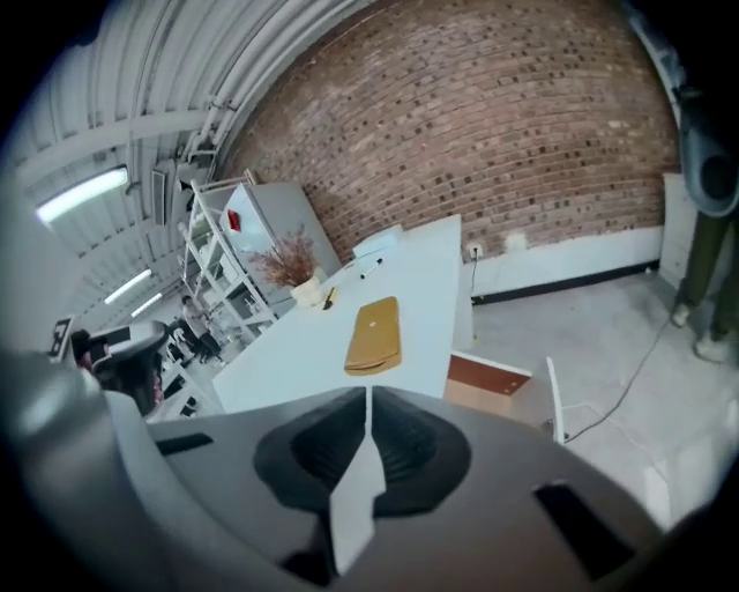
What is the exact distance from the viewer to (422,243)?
0.662 meters

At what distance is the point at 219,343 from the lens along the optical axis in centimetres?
283.2

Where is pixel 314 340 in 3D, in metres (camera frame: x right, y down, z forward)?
(-0.121, 0.087, 0.362)

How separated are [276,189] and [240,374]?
1297 millimetres

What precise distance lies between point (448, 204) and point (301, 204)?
113.4 cm

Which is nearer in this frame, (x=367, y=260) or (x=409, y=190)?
(x=367, y=260)

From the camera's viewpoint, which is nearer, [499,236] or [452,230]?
[452,230]

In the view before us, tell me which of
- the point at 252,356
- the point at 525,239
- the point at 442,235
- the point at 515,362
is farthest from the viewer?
the point at 525,239

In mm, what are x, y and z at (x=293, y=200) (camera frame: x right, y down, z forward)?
(-614, -791, 1216)

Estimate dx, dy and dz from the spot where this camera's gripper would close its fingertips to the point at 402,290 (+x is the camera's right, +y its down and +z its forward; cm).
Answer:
(7.6, -7.3, 27.6)

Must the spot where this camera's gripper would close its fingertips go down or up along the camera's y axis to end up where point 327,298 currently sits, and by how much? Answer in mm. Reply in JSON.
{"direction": "up", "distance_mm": 56}

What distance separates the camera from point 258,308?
5.693 feet

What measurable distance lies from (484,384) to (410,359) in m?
0.306

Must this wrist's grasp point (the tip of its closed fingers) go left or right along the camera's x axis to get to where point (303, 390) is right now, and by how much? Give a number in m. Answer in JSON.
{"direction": "left", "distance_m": 0.096}

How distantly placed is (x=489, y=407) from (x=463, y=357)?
0.479ft

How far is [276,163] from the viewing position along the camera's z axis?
1.302 m

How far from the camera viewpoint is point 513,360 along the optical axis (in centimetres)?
79.6

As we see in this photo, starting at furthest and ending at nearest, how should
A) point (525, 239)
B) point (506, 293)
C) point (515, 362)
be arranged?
point (506, 293) → point (525, 239) → point (515, 362)

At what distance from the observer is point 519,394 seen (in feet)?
1.004

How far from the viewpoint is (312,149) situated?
1136mm

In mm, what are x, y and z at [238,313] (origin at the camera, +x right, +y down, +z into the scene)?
(-1744, 182, 1976)

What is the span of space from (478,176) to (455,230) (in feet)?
2.173

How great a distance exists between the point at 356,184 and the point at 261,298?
4.091 ft

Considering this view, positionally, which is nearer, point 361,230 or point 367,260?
point 367,260

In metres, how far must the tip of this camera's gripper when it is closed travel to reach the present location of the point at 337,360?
0.174

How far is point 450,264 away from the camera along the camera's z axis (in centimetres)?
38.9

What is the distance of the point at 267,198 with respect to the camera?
1.011m
